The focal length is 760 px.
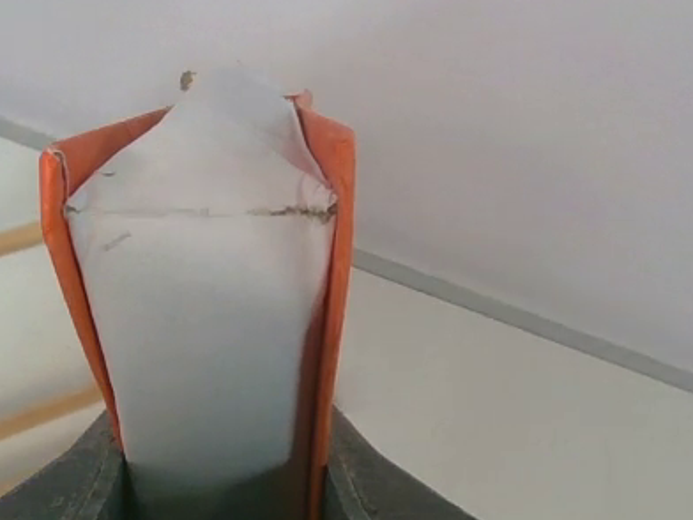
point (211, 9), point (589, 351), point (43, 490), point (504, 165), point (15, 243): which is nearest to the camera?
point (43, 490)

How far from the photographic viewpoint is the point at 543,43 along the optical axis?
0.548 m

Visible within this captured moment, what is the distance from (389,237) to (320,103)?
154 millimetres

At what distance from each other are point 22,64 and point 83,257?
0.628 metres

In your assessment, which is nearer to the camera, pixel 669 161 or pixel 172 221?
pixel 172 221

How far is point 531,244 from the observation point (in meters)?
0.689

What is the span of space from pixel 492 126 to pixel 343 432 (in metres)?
0.514

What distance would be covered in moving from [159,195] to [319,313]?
0.085 ft

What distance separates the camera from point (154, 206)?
93 millimetres

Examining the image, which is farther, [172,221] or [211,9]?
[211,9]

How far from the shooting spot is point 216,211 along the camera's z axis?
94 mm

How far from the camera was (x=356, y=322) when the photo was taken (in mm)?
669

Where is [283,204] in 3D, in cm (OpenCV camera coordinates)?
(-0.8, -0.7, 9.6)

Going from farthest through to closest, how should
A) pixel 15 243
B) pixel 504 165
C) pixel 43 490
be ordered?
1. pixel 504 165
2. pixel 15 243
3. pixel 43 490

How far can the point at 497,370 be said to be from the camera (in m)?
0.685

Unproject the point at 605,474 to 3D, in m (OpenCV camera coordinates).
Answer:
(0.211, 0.178, 0.654)

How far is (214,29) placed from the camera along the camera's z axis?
1.915 ft

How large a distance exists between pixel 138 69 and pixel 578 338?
46.6cm

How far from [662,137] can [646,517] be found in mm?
300

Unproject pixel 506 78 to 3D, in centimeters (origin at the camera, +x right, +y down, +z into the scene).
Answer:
(11.0, -12.7, 57.2)

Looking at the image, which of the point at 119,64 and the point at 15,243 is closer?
the point at 15,243

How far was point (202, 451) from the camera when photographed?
0.342 ft

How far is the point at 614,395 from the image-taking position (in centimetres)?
70.9
